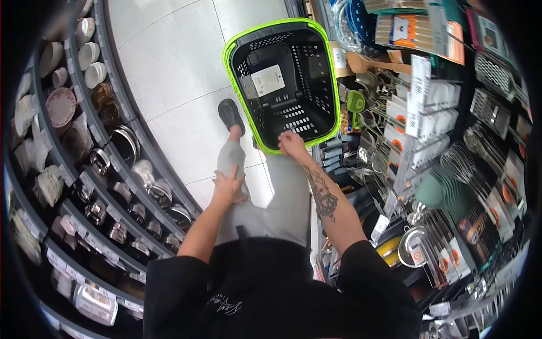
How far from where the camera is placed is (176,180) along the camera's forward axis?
3.845ft

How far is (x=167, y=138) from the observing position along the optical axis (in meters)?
1.045

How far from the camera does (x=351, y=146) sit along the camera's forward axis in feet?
3.540

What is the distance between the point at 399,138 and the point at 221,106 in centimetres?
91.8

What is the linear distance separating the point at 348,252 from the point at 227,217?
373 mm

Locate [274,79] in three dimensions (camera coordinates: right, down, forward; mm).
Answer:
(13, -513, 872)

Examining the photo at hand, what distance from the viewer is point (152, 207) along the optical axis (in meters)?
0.902

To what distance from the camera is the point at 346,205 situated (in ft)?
1.189

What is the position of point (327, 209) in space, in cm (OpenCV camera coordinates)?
(12.9, 8.6, 38.8)

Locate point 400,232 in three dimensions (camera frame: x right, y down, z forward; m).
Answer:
(0.694, 0.326, 0.707)

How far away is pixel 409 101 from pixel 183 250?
1.840 ft

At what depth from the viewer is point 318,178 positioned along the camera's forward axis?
441 millimetres

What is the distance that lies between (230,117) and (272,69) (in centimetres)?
36.7

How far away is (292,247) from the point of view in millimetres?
537

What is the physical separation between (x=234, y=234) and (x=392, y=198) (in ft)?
1.651

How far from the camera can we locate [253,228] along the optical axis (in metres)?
0.539

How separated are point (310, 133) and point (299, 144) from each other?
26.8 centimetres

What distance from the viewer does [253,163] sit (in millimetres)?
1282
